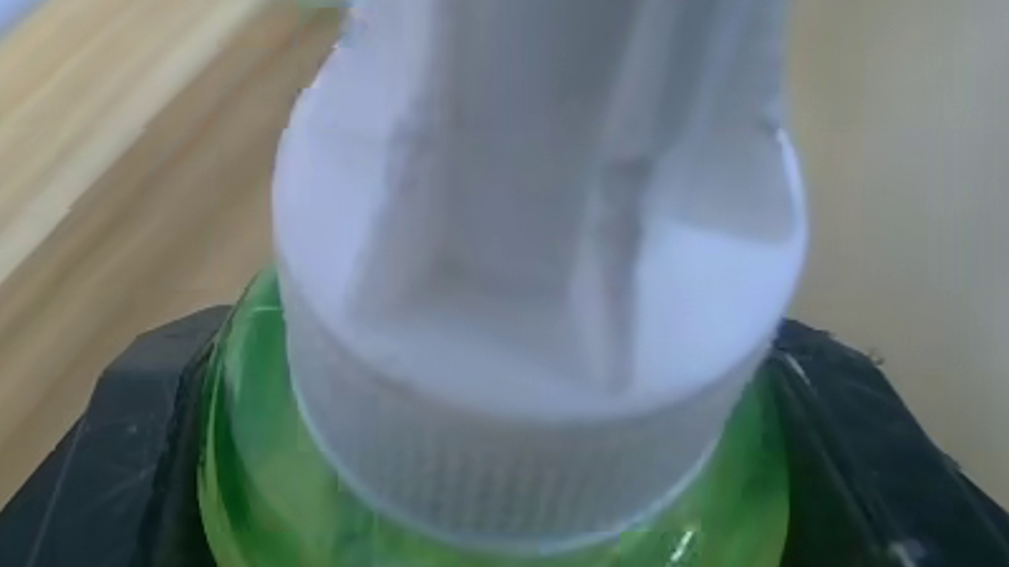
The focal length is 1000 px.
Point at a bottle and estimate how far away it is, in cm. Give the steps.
Pixel: (493, 475)
Edges: (273, 190), (806, 226)
Size in the image = sqrt((806 - 273)**2 + (226 - 190)**2) = 534 px
Physical size ~ 3.2 cm
Depth = focal length * physical size / size in the image = 1000 * 3.2 / 534 = 6.0 cm
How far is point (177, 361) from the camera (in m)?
0.074
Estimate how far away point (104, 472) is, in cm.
6.4
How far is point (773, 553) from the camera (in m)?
0.067
